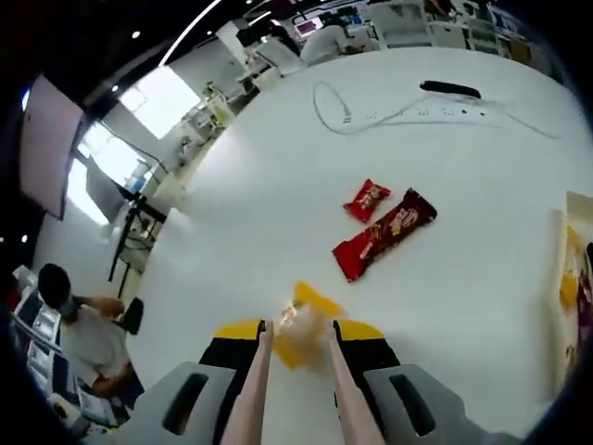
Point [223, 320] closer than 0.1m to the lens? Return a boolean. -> false
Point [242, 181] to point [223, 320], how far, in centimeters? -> roughly 24cm
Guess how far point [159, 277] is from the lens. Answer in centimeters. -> roughly 34cm
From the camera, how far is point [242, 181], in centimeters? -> roughly 34cm
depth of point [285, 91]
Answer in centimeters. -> roughly 55cm
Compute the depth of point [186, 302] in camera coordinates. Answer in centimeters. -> roughly 25cm
